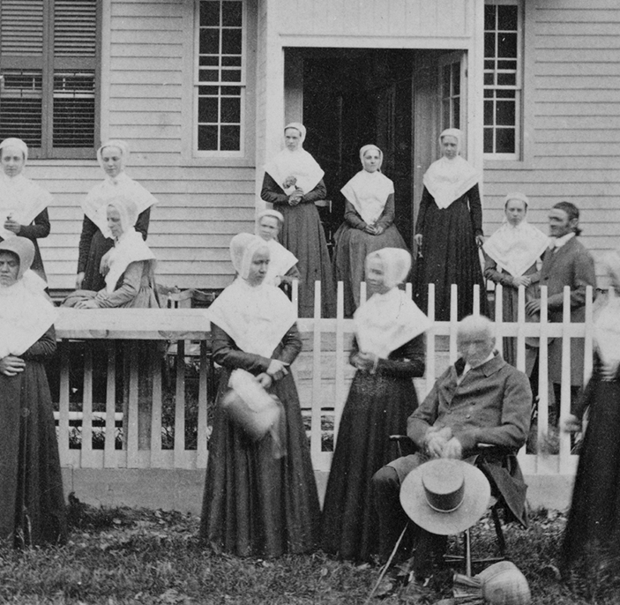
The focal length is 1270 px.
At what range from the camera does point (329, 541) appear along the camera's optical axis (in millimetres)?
7254

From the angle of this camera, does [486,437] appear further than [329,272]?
No

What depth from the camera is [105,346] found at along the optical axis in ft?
27.9

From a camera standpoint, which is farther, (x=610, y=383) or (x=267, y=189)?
(x=267, y=189)

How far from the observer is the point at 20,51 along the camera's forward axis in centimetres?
1247

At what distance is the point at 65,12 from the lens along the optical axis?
12478 millimetres

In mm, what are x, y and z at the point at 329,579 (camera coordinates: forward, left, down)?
(6684, -102, 1461)

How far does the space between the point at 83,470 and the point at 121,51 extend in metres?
5.52

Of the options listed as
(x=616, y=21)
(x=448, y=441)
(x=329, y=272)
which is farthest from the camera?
(x=616, y=21)

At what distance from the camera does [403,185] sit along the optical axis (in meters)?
13.4

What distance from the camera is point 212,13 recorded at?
12.8 metres

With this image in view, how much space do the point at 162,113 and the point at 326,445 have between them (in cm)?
446

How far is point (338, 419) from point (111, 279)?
74.1 inches

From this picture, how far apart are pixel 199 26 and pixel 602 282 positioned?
473 centimetres

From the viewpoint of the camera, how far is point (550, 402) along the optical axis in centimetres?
963

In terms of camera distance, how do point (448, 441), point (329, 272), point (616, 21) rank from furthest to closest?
point (616, 21) → point (329, 272) → point (448, 441)

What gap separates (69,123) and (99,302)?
435 cm

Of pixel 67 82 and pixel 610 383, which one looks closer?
pixel 610 383

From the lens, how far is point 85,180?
40.9 ft

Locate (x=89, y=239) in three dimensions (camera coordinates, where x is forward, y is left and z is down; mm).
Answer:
(9486, 1656, -474)

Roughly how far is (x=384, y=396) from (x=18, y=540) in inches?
87.3

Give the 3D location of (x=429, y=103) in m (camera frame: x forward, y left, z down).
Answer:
(13.00, -1.23, -2.03)

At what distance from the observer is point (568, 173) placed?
12.9 m
